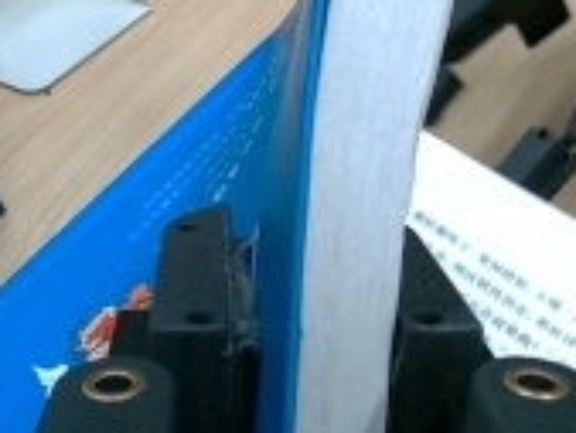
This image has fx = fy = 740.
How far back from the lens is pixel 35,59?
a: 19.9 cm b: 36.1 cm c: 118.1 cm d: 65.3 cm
b: 36.1 cm
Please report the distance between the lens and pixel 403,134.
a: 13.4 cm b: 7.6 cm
b: 7.6 cm
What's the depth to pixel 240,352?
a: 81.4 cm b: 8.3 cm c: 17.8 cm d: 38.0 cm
b: 8.3 cm
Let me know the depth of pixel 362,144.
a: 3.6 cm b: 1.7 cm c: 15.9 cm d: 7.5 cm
d: 7.5 cm
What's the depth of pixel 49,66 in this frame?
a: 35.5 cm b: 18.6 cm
a: 35.5 cm
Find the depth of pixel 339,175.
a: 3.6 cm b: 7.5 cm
b: 7.5 cm
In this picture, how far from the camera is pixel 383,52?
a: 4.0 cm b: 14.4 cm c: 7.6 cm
c: 7.6 cm
